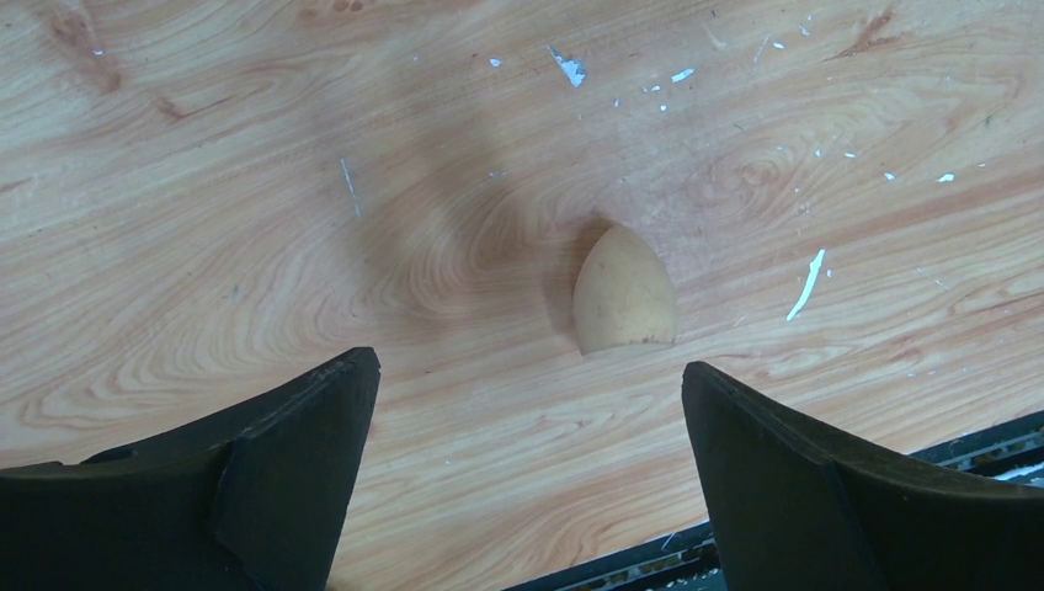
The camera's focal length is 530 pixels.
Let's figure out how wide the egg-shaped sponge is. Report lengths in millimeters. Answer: Approx. 36 millimeters
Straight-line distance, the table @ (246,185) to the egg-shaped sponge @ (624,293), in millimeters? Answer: Approx. 145 millimeters
